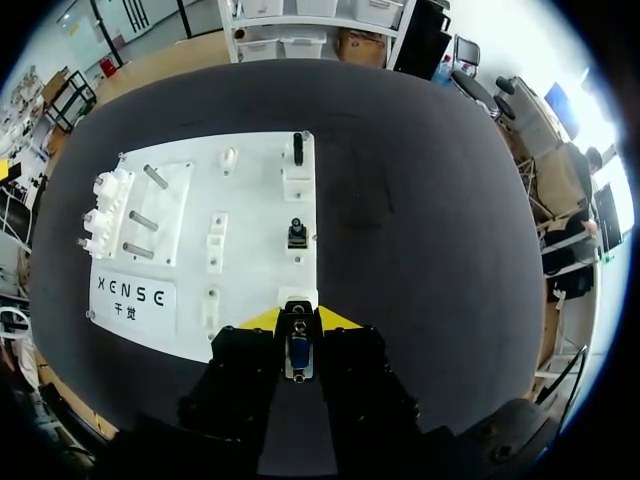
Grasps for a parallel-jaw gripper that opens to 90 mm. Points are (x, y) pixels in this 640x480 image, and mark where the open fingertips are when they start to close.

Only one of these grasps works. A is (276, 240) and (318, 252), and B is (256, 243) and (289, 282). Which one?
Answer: A

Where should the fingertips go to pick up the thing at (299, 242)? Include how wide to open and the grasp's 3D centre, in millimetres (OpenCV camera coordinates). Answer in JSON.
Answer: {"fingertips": [[276, 238], [319, 239]], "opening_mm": 38, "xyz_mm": [-9, 5, 188]}

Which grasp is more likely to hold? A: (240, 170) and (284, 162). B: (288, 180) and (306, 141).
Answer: B

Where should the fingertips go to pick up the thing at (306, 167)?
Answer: [[279, 165], [317, 157]]

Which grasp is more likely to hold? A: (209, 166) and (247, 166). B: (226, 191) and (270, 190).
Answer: A

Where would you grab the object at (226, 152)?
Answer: [[214, 162], [245, 159]]

